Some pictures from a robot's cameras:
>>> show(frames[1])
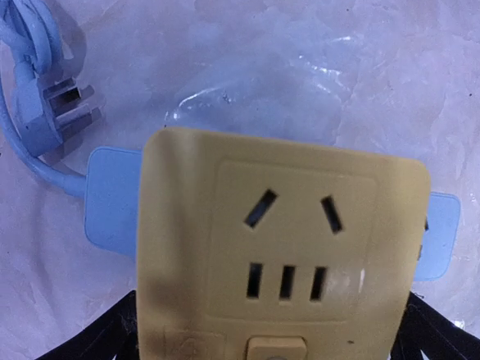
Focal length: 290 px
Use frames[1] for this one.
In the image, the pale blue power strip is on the left.
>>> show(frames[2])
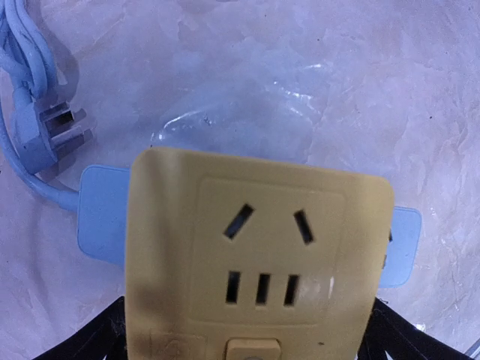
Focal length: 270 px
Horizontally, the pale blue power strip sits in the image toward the left.
